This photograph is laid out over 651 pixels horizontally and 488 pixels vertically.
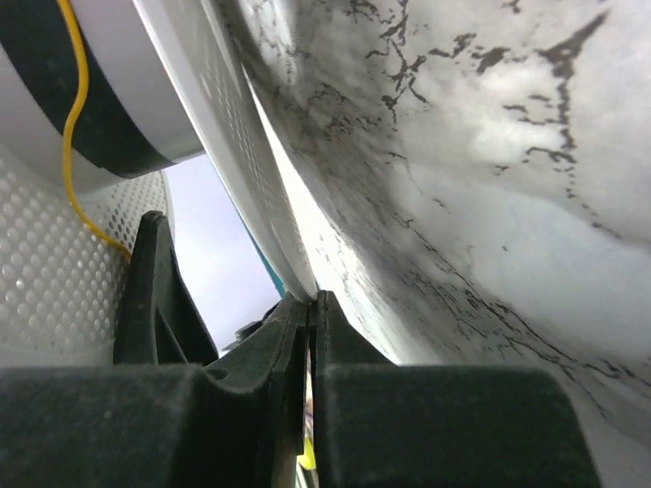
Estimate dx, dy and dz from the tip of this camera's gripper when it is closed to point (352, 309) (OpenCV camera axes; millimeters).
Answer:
(23, 24, 124)

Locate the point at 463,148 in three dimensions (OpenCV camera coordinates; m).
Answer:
(0.021, -0.015, 0.062)

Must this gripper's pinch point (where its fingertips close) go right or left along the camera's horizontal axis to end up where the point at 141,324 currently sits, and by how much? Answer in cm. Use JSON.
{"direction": "left", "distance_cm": 6.1}

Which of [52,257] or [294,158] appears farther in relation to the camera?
[294,158]

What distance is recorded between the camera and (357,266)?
187 mm

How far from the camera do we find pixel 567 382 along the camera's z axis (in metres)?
0.065

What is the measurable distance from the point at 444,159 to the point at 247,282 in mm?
837

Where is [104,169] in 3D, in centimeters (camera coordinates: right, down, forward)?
(-7.4, -2.5, 13.1)

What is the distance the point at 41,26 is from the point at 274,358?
0.107 meters

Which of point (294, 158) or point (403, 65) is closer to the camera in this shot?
point (403, 65)

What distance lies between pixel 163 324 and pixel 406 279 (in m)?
0.099

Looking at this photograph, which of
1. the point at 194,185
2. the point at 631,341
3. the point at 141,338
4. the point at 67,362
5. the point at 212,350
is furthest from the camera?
the point at 194,185

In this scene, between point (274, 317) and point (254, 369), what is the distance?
0.115 feet

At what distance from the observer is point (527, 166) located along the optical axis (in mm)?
50

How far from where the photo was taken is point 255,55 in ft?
0.588

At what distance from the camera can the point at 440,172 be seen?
2.81 inches

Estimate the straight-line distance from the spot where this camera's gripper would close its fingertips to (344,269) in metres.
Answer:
0.079

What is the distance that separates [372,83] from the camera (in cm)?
8.1

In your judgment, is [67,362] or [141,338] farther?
[141,338]

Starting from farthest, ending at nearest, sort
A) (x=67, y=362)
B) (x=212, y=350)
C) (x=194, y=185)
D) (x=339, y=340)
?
(x=194, y=185)
(x=212, y=350)
(x=67, y=362)
(x=339, y=340)

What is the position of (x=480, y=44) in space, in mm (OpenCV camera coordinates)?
(18, -24, 48)

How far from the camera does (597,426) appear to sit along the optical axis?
62 mm

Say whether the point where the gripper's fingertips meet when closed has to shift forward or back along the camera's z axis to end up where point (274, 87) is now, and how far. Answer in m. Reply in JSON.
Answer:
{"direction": "forward", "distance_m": 0.025}

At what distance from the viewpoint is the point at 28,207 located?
0.105 meters

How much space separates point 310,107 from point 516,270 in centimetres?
9.2

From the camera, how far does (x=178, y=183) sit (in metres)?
0.730

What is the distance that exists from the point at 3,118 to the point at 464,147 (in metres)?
0.118
